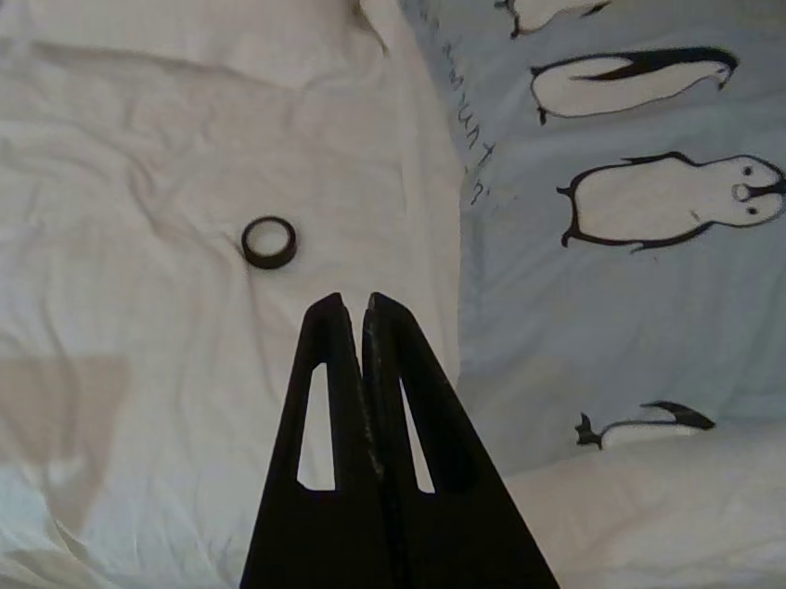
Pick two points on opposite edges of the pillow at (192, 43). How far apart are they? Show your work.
True size ≈ 37.0 cm
Edges: (44, 43), (348, 43)
Apparent size = 348 − 44 = 304 px
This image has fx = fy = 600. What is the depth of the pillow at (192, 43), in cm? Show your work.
Distance = focal length × true size ÷ apparent size = 600 × 37.0 ÷ 304 = 73.0 cm
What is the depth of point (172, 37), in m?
0.73
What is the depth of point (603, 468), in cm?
39.4
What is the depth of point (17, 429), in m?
0.50
